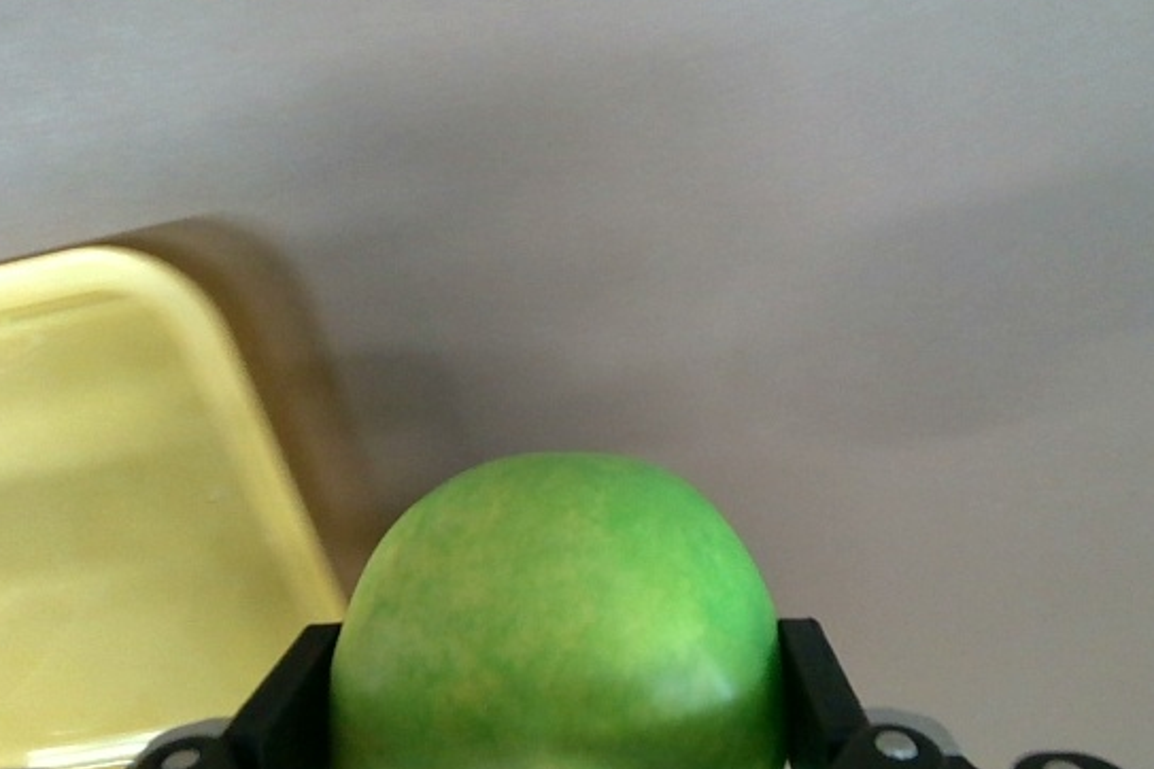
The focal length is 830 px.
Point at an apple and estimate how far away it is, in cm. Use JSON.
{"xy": [549, 617], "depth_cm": 12.5}
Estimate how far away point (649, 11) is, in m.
0.25
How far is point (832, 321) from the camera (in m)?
0.29
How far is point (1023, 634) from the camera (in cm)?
33.9
